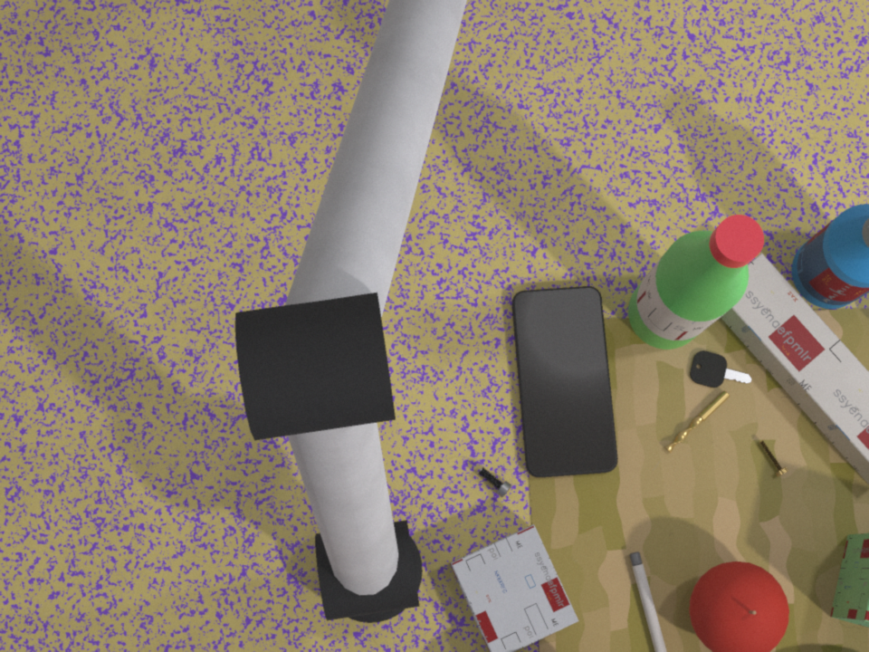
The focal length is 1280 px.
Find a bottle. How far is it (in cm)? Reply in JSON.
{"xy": [695, 282], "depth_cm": 84.7}
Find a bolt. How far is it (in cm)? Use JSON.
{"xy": [495, 482], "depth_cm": 97.8}
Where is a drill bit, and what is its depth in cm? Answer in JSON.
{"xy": [700, 419], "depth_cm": 99.4}
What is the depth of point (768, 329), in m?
0.974
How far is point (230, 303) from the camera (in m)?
1.009
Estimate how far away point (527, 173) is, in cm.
103.4
